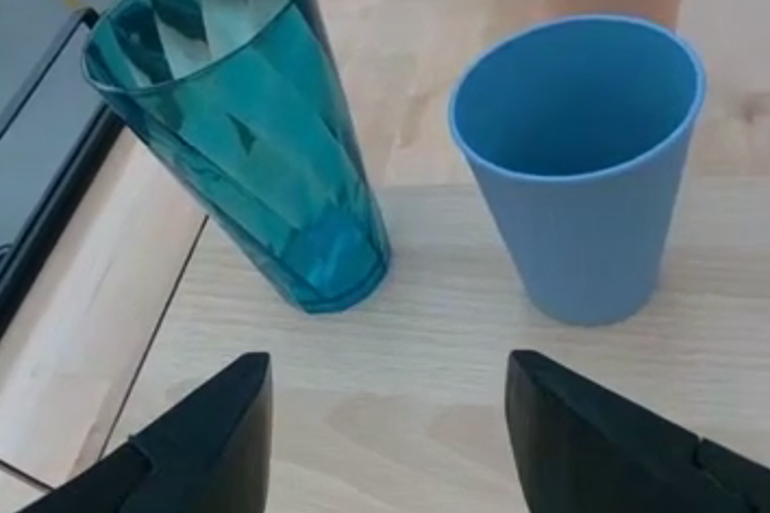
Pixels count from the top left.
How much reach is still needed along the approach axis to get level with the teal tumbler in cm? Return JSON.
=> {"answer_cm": 15.2}
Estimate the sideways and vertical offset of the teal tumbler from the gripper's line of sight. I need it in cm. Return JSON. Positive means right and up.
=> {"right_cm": -3.9, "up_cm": 2.0}
